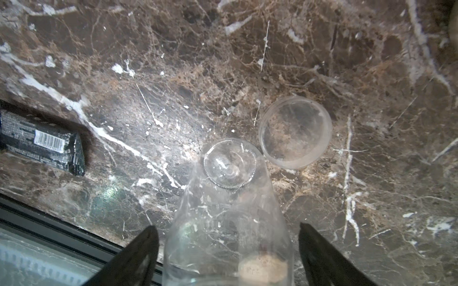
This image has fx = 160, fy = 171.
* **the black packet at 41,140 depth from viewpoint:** 15.9 centimeters
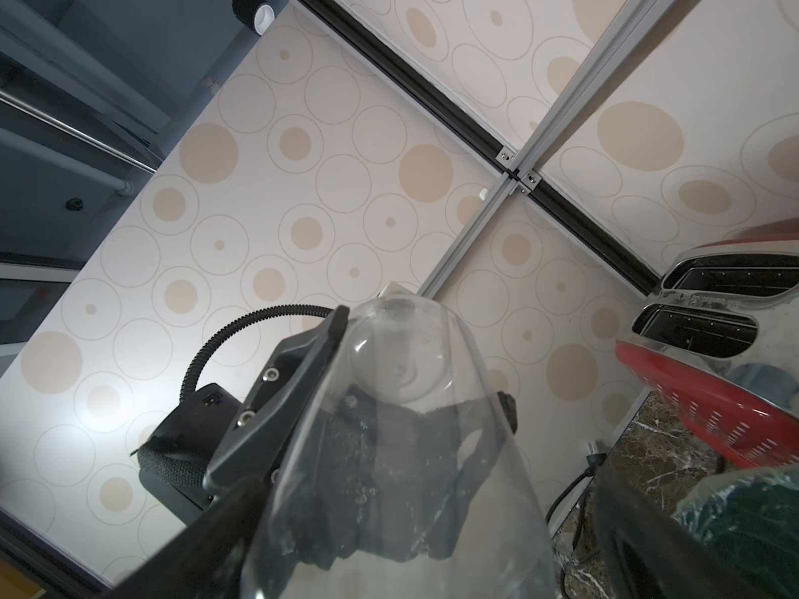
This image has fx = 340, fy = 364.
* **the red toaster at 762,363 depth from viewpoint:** 25.5 centimeters
